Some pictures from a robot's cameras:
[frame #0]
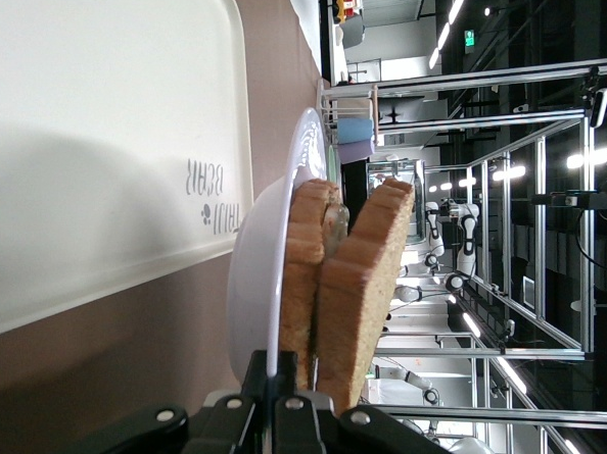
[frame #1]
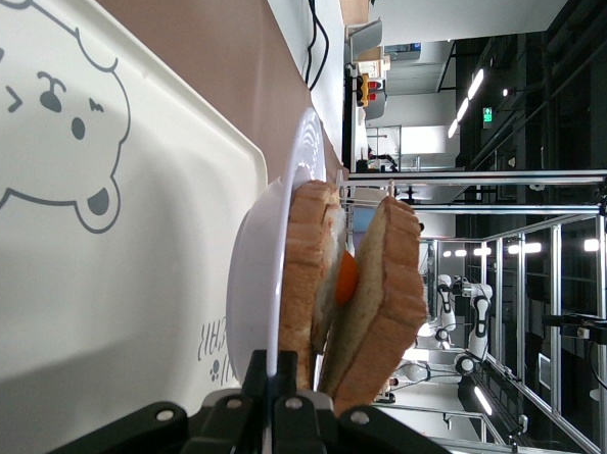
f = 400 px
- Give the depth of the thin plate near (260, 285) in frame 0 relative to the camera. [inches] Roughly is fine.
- 6 inches
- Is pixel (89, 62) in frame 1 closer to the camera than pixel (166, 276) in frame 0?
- yep
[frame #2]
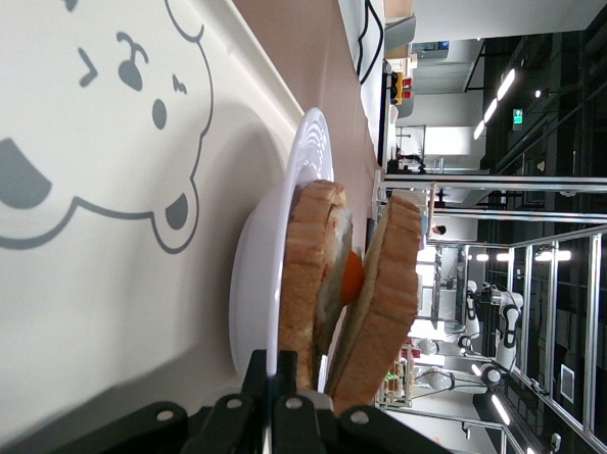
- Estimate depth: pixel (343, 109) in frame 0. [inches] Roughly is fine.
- 48 inches
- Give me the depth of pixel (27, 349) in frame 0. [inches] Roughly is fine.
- 6 inches
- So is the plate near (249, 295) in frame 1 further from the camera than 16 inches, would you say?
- nope
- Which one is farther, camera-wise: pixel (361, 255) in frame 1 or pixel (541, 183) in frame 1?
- pixel (541, 183) in frame 1
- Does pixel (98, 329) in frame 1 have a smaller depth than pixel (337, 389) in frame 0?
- nope
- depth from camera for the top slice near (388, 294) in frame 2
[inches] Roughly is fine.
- 6 inches
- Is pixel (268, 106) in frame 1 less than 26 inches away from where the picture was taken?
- yep
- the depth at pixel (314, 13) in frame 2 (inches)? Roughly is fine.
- 15 inches
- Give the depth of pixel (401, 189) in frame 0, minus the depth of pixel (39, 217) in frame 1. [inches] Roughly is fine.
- 2 inches
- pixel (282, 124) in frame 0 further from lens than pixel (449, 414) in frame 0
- nope
